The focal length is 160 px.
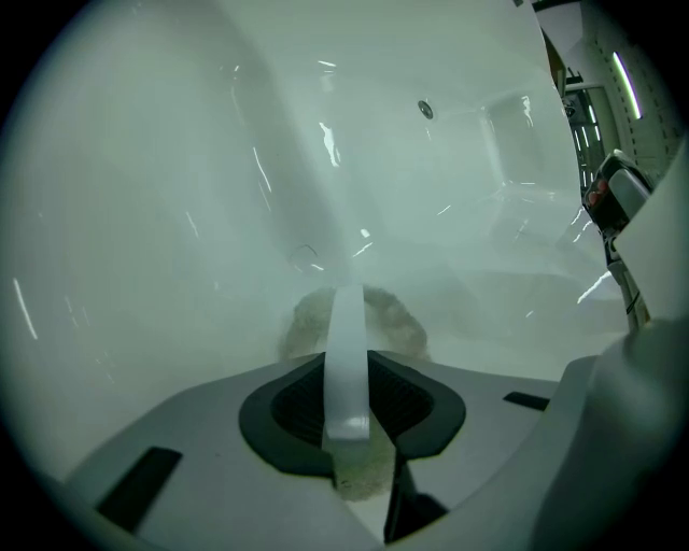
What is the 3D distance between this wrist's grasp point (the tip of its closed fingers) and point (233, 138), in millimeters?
333

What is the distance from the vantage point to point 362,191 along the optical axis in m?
0.331

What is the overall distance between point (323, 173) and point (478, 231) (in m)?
0.662

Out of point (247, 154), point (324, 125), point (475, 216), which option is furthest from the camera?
point (475, 216)

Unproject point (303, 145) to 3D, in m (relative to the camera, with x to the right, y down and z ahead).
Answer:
(-0.082, -0.245, 0.259)

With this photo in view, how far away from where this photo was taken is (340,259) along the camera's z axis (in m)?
0.332

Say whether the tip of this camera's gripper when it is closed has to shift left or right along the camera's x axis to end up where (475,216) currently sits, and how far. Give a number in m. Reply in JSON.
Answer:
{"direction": "right", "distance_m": 0.525}

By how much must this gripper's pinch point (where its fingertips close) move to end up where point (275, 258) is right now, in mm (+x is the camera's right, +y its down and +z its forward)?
(-132, -79, 160)

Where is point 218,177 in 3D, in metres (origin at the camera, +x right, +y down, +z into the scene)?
(-0.191, -0.145, 0.185)

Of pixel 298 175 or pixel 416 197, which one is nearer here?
pixel 298 175

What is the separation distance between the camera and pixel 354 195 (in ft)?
1.068

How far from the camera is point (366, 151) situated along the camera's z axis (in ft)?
1.042

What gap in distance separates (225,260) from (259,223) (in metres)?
0.082

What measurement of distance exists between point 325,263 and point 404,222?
0.761ft

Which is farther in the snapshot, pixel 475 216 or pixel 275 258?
pixel 475 216

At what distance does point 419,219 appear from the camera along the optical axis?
16.38 inches

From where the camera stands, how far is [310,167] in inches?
10.84

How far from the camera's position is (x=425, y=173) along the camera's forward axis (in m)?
0.401

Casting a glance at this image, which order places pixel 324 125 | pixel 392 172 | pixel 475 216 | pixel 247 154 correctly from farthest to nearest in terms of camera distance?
pixel 475 216 → pixel 392 172 → pixel 324 125 → pixel 247 154

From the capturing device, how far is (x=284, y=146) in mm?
241

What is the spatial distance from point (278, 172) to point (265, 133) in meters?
0.079

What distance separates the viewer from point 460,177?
1.552ft

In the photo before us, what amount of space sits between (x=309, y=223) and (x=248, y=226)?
109 millimetres

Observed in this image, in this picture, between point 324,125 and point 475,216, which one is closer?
point 324,125

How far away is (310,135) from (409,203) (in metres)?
0.286

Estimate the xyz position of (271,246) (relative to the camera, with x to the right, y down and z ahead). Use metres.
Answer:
(-0.127, -0.046, 0.262)
